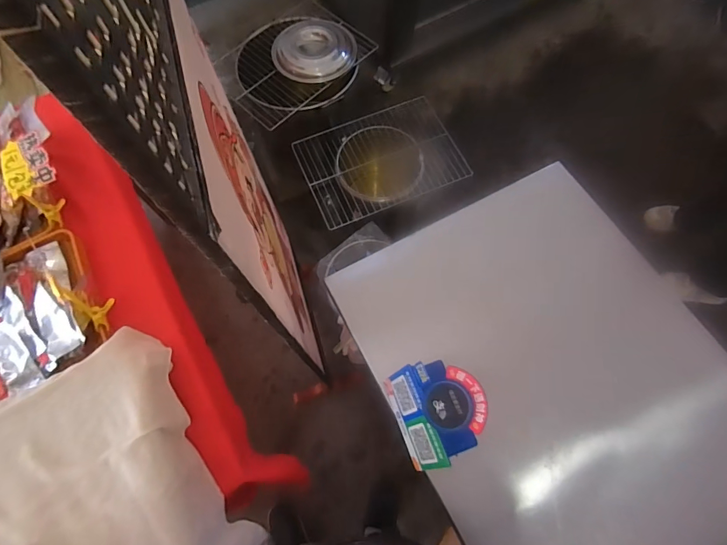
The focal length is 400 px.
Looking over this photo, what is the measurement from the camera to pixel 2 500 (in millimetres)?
674

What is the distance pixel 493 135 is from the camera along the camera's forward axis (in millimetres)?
1991

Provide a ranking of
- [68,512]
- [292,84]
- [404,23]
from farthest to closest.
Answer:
[404,23], [292,84], [68,512]

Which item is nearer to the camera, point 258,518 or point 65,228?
point 65,228

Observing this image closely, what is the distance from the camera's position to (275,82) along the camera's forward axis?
59.14 inches

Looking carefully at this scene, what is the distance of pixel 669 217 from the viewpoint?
1761mm

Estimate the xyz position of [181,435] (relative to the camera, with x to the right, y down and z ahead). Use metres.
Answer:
(-0.346, 0.310, 0.771)

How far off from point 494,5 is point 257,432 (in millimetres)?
2218

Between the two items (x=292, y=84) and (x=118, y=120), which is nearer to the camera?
(x=118, y=120)

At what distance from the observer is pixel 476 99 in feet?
6.814

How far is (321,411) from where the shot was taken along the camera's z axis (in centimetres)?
148.1

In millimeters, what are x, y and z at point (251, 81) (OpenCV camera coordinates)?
(-437, -745, 1575)

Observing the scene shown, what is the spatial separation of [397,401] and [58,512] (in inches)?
23.18

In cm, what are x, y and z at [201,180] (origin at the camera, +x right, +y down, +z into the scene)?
(-15.1, -8.5, 37.6)

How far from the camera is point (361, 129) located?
1572 mm

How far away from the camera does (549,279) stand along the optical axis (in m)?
0.881

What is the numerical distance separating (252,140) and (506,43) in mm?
1492

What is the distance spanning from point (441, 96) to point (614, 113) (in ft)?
2.652

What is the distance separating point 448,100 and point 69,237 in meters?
1.812

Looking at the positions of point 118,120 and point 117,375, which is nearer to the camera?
point 118,120

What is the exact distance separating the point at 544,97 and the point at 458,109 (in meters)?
0.408

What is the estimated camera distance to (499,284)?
85.0 centimetres

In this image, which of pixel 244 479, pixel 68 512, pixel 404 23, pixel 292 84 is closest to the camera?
pixel 68 512
